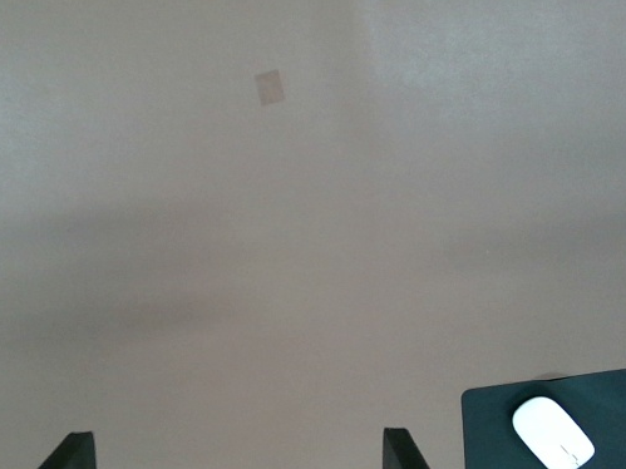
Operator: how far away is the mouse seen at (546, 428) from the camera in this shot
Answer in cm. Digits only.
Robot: 54.1
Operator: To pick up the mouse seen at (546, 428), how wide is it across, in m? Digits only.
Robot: 0.059
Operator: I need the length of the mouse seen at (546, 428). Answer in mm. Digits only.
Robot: 103
